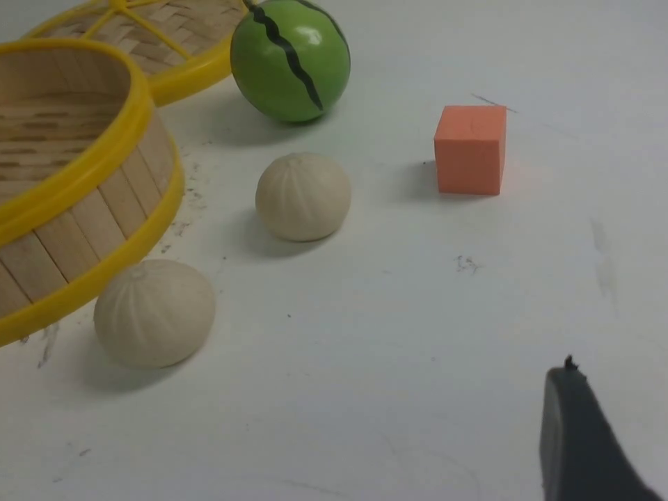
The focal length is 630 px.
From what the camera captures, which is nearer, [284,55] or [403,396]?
[403,396]

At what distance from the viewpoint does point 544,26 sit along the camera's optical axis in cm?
45.7

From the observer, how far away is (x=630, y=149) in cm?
33.9

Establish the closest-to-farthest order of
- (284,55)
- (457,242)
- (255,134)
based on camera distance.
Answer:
(457,242) < (284,55) < (255,134)

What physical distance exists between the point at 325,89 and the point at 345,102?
5.1 centimetres

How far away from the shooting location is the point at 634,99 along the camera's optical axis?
37.2 cm

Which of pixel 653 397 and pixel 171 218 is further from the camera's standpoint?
pixel 171 218

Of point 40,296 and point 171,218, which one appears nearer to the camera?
point 40,296

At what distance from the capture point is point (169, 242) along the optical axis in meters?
0.36

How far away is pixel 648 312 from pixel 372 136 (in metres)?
0.20

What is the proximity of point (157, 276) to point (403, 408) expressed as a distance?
0.12 meters

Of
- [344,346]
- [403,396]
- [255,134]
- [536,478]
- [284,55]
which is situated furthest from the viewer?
[255,134]

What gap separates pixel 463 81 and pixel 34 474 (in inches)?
13.09

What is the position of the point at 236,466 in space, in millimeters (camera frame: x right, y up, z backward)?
(-38, -84, -250)

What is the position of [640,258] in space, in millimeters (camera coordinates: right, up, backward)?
(142, -4, -282)

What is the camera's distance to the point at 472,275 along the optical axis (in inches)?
11.64

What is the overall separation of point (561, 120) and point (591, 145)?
1.21 inches

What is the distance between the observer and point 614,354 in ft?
0.82

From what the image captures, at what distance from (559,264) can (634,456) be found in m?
0.10

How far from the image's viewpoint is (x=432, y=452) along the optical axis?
236mm

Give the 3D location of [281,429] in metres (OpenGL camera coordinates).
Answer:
(-0.021, -0.073, -0.257)

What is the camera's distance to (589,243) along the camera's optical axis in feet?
0.97

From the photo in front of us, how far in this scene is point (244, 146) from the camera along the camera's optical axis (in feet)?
1.36
